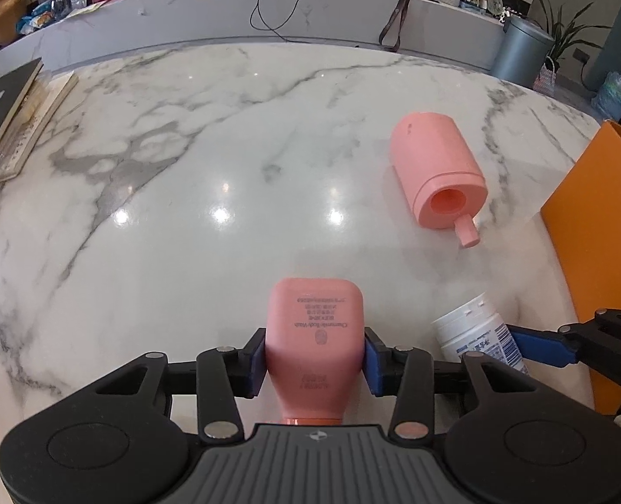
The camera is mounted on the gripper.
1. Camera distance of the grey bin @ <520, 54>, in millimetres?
1120 mm.
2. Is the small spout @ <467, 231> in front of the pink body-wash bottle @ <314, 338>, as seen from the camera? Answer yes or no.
No.
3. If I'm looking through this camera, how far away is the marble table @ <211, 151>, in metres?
0.250 m.
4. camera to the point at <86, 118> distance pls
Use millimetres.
278 mm.
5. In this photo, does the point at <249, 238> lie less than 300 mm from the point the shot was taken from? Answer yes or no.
Yes.
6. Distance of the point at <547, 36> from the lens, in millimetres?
992 mm.
